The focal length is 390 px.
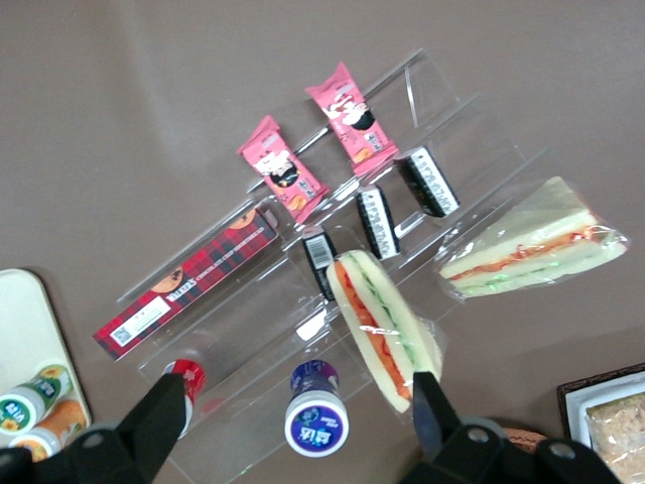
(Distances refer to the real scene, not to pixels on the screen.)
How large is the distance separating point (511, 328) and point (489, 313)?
0.04 m

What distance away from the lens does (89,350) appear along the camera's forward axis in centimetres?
54.9

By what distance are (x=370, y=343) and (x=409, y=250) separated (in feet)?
0.78

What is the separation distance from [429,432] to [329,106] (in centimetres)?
39.7

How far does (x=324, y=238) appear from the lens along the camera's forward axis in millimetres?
396

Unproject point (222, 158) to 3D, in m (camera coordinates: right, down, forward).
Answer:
(-0.139, -0.112, 0.517)

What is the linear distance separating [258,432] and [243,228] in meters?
0.34

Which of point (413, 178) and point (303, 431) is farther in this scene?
point (413, 178)

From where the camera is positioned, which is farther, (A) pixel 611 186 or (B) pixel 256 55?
(A) pixel 611 186

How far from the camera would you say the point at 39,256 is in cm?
52.5

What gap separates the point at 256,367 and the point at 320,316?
12.1 centimetres

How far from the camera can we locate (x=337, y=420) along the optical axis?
33.0cm

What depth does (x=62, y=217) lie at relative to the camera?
51.9cm

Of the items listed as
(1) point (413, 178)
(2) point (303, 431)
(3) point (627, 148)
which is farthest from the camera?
(3) point (627, 148)

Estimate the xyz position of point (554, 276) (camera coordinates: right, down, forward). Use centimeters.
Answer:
(19.4, 2.9, 32.8)

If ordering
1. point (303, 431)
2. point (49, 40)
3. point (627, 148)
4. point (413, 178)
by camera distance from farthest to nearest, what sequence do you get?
point (627, 148)
point (49, 40)
point (413, 178)
point (303, 431)

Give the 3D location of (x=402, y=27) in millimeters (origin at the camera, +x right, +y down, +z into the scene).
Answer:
(98, -280, 501)

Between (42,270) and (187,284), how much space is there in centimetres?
25.5

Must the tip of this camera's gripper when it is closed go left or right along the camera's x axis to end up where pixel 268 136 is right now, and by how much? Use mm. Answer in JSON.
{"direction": "left", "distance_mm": 58}

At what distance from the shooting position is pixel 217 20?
1.609 feet

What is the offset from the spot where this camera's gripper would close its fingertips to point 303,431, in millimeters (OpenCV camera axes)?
(-10, 107, 174)

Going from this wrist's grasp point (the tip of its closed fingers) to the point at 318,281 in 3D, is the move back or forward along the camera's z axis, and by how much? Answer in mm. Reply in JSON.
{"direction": "forward", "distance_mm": 257}

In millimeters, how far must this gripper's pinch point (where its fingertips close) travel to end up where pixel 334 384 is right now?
240

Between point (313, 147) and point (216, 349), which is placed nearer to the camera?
point (313, 147)

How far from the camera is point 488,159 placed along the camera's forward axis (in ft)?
1.75

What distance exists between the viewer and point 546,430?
602 millimetres

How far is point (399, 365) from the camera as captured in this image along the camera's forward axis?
321 millimetres
